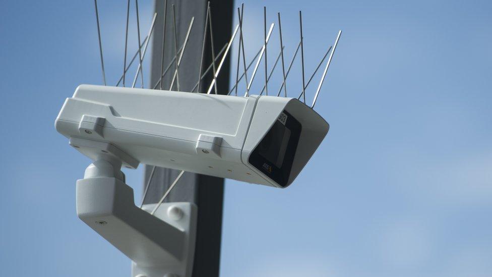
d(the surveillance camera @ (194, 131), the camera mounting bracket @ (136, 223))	0.19 metres
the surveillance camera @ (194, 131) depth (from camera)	1.25 metres
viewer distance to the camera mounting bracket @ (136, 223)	1.38 metres
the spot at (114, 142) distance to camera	1.31 metres
